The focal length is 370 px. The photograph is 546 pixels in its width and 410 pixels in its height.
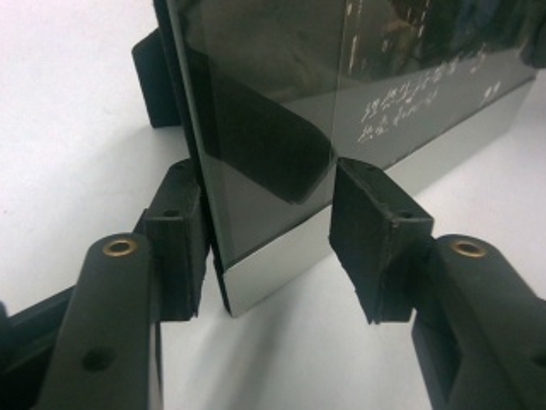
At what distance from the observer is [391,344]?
0.126 metres

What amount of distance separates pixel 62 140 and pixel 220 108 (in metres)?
0.116

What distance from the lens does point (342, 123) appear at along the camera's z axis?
9.7 cm

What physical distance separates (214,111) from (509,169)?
0.511ft

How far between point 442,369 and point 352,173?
46mm

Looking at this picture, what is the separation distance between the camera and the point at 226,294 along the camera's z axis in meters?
0.107

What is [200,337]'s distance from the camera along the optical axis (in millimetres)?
120

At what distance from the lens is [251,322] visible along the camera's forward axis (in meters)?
0.124

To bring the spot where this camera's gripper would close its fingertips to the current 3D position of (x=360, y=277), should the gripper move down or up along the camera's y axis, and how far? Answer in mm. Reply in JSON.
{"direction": "down", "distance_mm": 21}

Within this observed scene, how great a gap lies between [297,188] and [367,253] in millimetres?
26

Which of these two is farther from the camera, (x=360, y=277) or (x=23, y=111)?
(x=23, y=111)

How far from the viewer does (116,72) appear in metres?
0.181

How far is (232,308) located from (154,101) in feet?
0.302

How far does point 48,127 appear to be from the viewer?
158 millimetres

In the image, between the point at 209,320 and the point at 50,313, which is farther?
the point at 209,320

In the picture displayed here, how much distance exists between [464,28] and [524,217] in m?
0.091

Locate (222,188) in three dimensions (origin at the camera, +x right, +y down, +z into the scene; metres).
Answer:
(-0.012, -0.004, 0.084)

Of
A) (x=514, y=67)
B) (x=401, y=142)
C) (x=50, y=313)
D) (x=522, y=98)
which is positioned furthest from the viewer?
(x=522, y=98)

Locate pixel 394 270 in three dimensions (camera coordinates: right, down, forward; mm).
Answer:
(25, 13, 77)

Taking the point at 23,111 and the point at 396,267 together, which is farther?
the point at 23,111

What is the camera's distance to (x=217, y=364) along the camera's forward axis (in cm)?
11.6

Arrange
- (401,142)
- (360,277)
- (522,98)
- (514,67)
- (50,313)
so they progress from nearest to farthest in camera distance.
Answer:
(50,313)
(360,277)
(401,142)
(514,67)
(522,98)

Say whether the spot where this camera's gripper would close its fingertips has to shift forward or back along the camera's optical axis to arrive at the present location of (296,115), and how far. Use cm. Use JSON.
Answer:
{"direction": "back", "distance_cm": 2.3}

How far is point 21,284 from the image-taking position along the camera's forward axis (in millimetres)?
121

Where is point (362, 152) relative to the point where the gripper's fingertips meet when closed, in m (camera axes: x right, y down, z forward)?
(0.028, -0.010, 0.001)

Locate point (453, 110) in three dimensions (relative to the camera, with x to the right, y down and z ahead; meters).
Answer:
(0.063, -0.033, 0.135)

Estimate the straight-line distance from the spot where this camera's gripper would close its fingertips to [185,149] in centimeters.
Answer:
6.5
